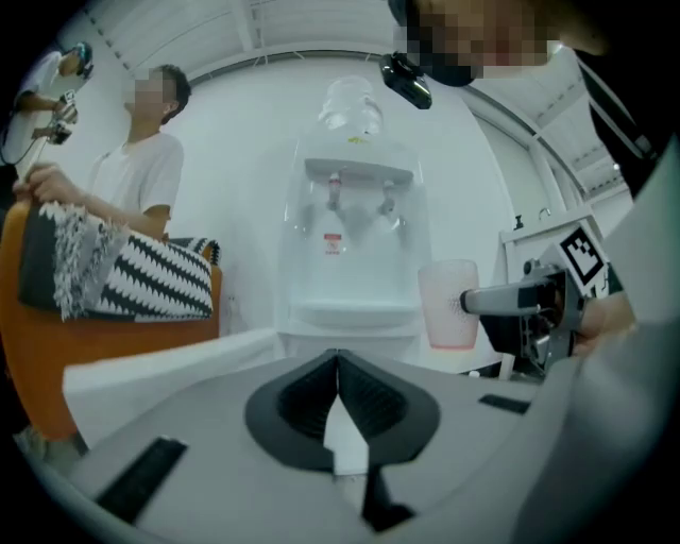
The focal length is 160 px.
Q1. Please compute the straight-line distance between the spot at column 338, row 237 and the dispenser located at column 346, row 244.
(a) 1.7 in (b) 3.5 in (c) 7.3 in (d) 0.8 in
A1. d

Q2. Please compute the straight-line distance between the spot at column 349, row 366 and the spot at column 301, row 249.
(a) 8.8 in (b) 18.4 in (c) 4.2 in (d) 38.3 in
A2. a

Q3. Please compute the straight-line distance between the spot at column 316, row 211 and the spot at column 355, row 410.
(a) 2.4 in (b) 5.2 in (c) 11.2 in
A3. c

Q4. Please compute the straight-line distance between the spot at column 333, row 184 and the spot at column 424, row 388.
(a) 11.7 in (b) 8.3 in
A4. a

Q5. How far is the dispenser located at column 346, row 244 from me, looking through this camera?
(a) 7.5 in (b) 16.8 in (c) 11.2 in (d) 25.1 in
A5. c

